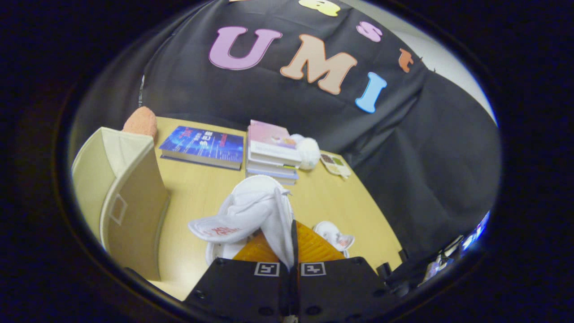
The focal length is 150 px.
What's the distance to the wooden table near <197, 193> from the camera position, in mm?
307
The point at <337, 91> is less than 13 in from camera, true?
Nope.
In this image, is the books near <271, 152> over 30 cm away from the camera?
Yep.
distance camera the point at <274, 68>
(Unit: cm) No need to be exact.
54
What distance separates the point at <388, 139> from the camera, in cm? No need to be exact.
93
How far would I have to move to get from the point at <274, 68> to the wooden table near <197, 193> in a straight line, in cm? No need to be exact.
66
